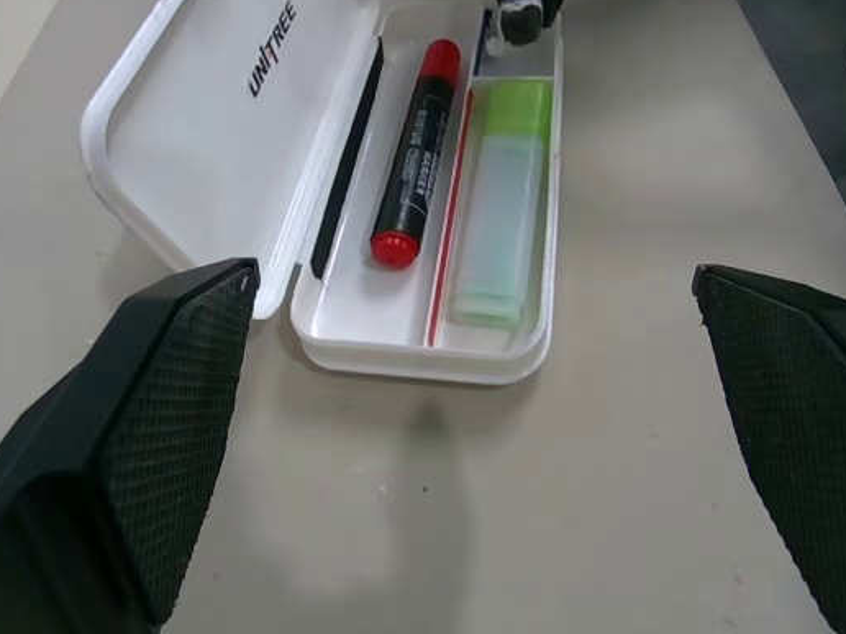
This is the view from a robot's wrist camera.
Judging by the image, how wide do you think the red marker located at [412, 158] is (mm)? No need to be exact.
18
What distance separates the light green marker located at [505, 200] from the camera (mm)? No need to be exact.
251
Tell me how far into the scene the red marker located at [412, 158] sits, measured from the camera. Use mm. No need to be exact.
258
